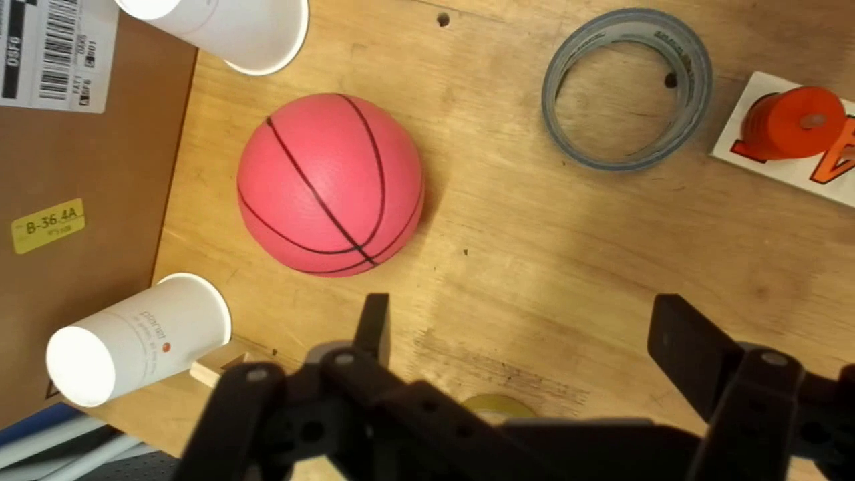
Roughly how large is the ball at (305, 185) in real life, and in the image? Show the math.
Physical span ~ 11.1 cm
Endpoints: (236, 185), (424, 185)
Apparent span = 424 - 236 = 188 px
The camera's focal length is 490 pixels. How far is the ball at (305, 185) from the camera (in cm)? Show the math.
Depth = focal length * physical span / apparent span = 490 * 11.1 / 188 = 28.9 cm
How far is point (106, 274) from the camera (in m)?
0.397
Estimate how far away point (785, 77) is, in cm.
29.9
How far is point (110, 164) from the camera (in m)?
0.358
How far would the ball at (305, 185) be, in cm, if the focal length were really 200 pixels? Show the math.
Depth = focal length * physical span / apparent span = 200 * 11.1 / 188 = 11.8 cm
